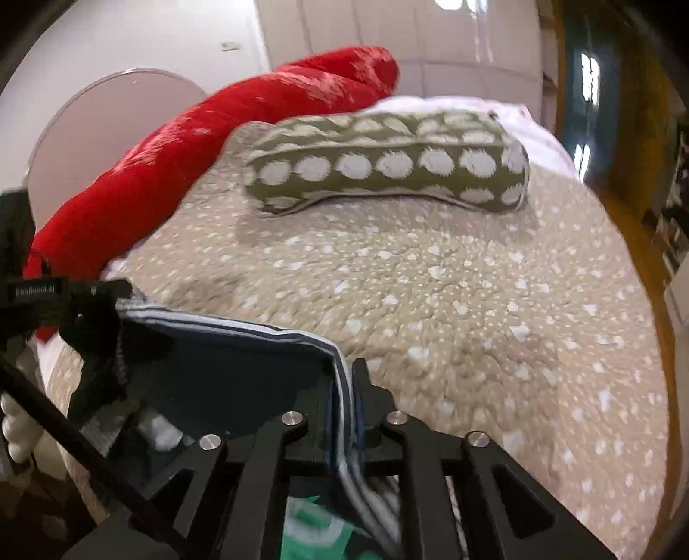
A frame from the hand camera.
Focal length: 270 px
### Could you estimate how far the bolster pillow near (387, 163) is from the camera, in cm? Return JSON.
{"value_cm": 28}

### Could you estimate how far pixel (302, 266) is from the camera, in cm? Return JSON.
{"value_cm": 27}

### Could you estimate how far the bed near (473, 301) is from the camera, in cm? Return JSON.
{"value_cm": 21}

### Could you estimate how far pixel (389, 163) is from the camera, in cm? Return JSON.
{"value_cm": 28}

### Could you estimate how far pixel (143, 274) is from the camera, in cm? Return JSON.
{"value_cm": 33}

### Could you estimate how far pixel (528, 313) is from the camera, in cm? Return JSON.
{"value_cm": 19}

